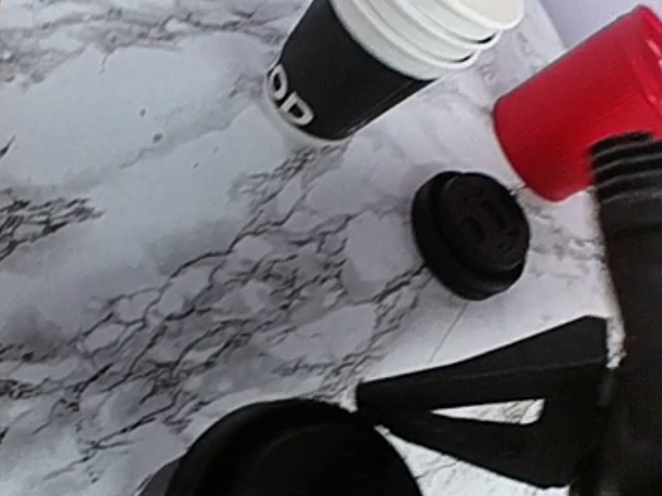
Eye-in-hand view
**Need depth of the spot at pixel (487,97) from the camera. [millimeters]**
Looks like 510 mm.

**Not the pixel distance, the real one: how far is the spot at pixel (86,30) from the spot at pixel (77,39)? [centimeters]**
roughly 0.9 cm

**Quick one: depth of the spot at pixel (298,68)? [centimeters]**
I'd estimate 32.5 cm.

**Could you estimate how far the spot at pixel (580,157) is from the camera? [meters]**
Looks like 0.452 m.

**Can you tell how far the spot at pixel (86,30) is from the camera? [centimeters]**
Roughly 31.5 cm.

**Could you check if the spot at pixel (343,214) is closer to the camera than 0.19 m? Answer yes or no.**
no

